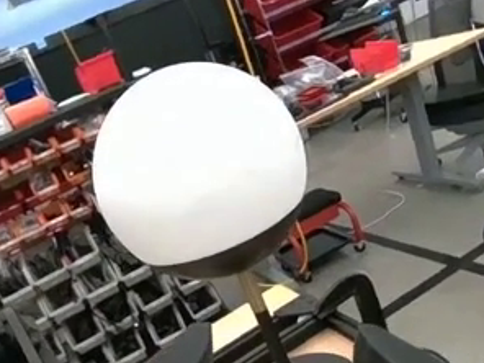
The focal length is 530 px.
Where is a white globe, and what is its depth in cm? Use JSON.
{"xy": [200, 161], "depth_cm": 42.7}
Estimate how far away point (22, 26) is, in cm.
459.3
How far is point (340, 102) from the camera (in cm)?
245.1
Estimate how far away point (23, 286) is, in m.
2.137
